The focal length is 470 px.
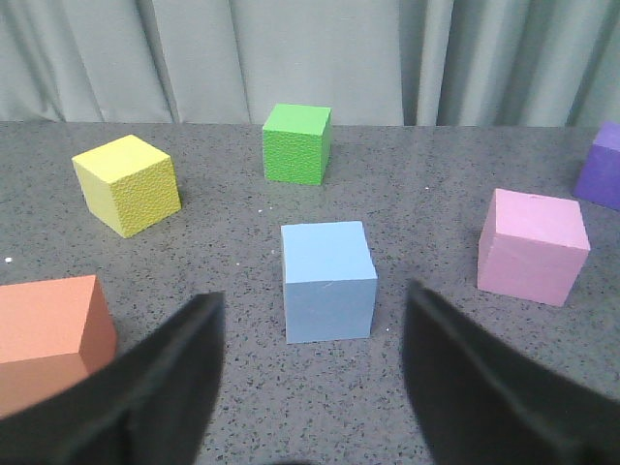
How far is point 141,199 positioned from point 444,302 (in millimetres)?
362

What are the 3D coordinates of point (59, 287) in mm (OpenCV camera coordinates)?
(-155, 47, 295)

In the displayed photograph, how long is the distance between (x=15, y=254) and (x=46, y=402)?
15.79 inches

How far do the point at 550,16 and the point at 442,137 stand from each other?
18.1 centimetres

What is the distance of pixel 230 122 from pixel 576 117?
46.4cm

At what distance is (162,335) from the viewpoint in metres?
0.092

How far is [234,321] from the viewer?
353mm

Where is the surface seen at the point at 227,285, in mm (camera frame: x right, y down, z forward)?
(-67, 60, 382)

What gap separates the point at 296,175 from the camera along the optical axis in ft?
1.616

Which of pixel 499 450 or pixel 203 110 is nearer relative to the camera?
pixel 499 450

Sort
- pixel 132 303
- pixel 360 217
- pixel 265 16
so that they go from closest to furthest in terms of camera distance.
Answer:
1. pixel 132 303
2. pixel 360 217
3. pixel 265 16

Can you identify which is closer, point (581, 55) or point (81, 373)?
point (81, 373)

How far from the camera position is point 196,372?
0.311 ft

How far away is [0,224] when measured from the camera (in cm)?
44.1

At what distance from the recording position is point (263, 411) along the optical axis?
297 millimetres

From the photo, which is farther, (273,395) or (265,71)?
(265,71)

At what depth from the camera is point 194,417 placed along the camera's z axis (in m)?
0.093

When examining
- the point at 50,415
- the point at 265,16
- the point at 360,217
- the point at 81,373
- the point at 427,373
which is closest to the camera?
the point at 50,415

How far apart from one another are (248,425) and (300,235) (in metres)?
0.126

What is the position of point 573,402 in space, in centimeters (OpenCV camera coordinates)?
(3.8, 2.8, 7.0)

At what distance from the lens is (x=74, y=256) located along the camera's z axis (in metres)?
0.408

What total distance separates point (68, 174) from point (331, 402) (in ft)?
1.234

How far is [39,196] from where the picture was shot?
47.7 centimetres
